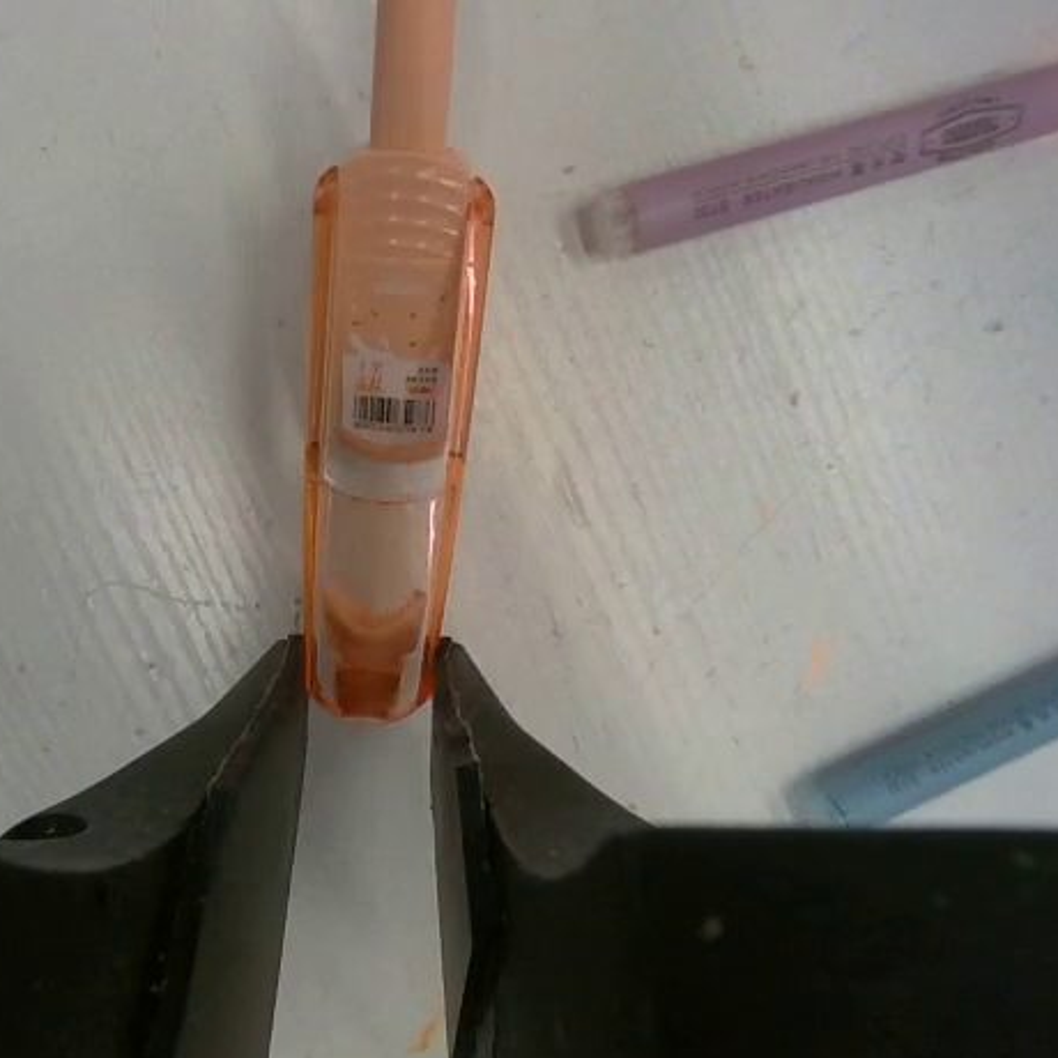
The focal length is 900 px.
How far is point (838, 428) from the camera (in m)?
0.163
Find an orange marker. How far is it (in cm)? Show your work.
Pixel: (403, 228)
Opposite edges: (309, 357), (477, 362)
Apparent size = √((477 − 309)² + (362 − 357)²) = 168 px
True size ≈ 2.5 cm
Distance from the camera = focal length × true size ÷ apparent size = 900 × 2.5 ÷ 168 = 13.4 cm
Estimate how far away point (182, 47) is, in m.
0.148
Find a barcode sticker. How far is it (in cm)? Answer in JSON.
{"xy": [394, 415], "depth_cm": 13.0}
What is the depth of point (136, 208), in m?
0.152
